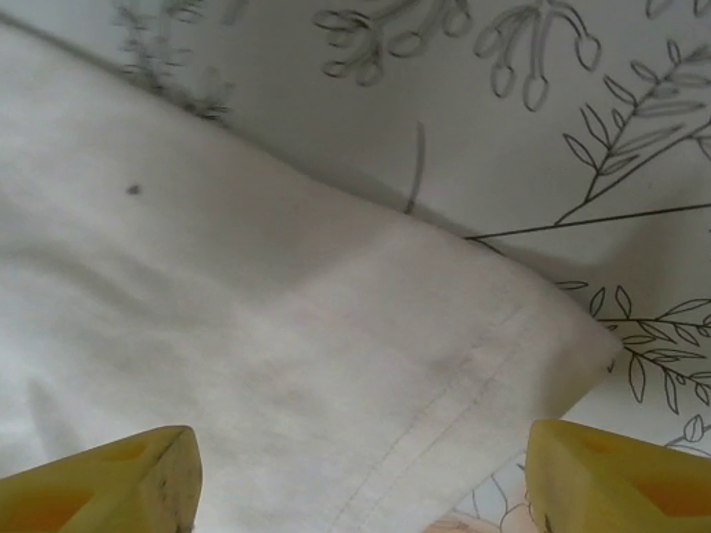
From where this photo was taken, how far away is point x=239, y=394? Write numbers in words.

Five inches.

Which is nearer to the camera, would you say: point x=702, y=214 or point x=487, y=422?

Point x=702, y=214.

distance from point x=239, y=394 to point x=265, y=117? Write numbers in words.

Three inches.

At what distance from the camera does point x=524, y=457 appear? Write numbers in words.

Five inches.

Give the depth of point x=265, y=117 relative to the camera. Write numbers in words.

Four inches.

